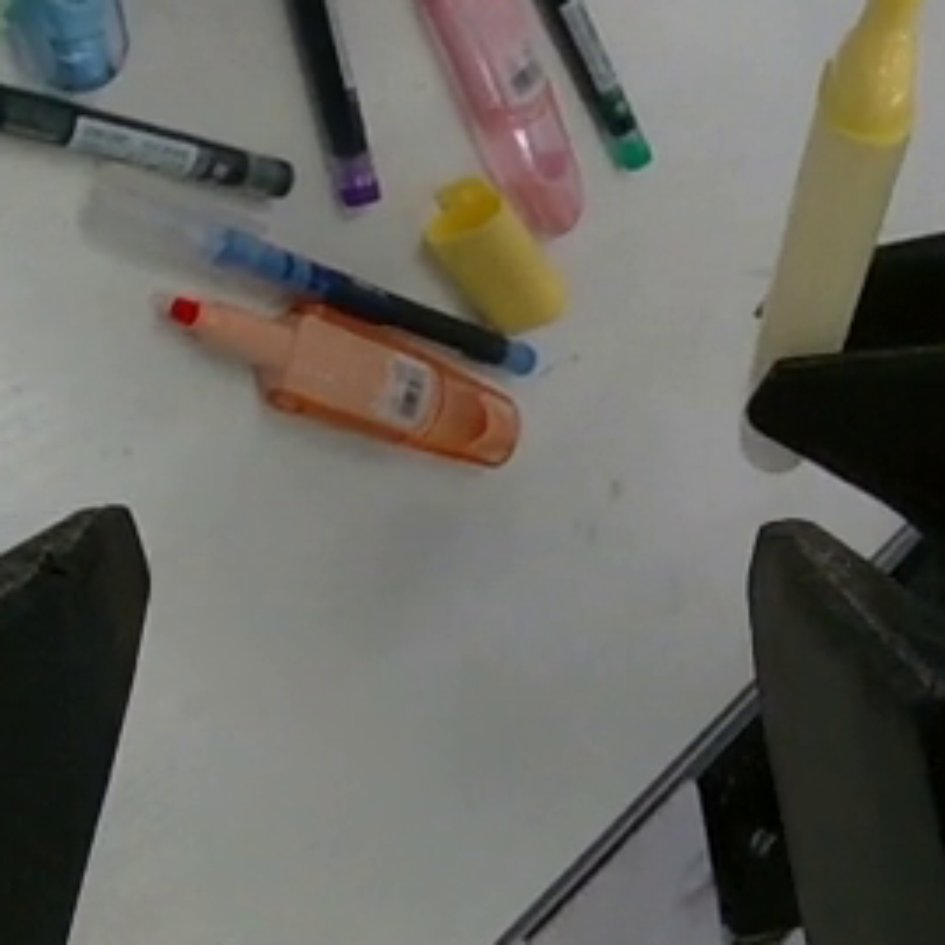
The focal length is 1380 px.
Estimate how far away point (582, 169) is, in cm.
40.8
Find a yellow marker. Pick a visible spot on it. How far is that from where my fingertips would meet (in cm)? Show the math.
Where the fingertips would meet: at (439, 549), depth ≈ 14.9 cm
Yellow marker: at (869, 92), depth ≈ 20.0 cm
Forward = object depth - fingertip depth = 20.0 - 14.9 = 5.1 cm
Right of the fingertips ≈ 6.1 cm
Down from the fingertips ≈ -6.1 cm
Straight-line distance = √(forward² + right² + down²) = √(5.1² + 6.1² + (-6.1)²) = 10.0 cm
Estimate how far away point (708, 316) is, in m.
0.464
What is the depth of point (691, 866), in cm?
49.0
